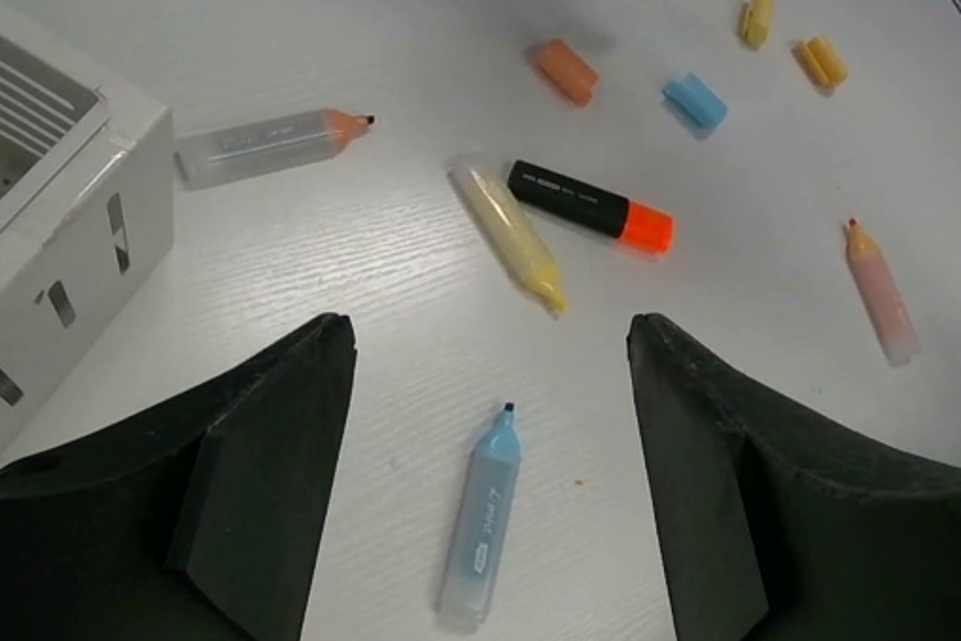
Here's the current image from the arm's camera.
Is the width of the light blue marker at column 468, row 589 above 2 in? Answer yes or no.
no
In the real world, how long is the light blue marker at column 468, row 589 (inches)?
4 in
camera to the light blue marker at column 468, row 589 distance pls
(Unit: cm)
34 cm
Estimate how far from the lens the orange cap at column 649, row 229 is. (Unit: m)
0.45 m
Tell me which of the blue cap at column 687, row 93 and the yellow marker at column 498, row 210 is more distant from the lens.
the blue cap
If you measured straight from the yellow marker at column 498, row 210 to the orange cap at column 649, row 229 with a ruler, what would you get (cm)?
10 cm
